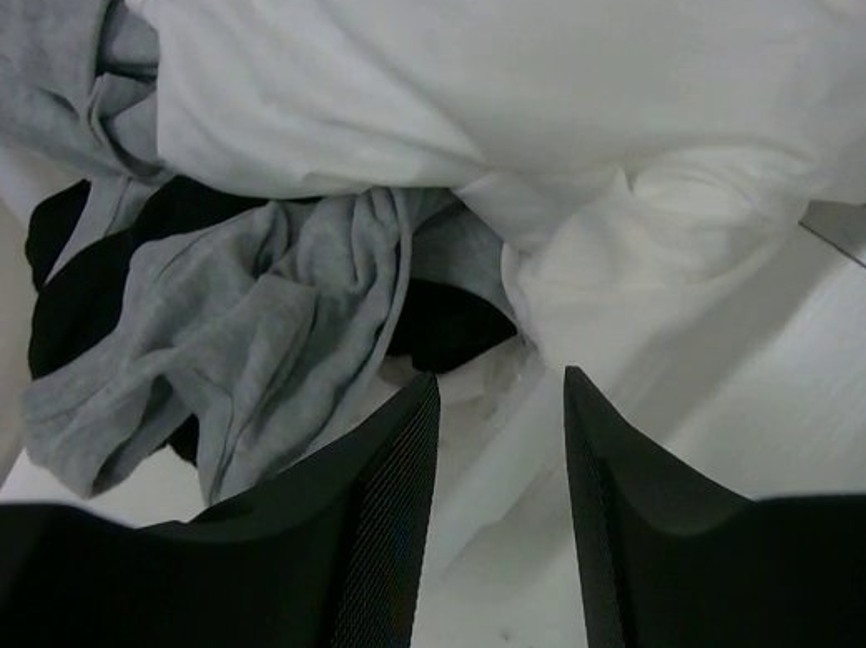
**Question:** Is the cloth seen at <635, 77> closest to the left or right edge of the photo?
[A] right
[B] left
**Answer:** [A]

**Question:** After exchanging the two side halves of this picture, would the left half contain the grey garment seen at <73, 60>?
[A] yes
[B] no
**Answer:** [B]

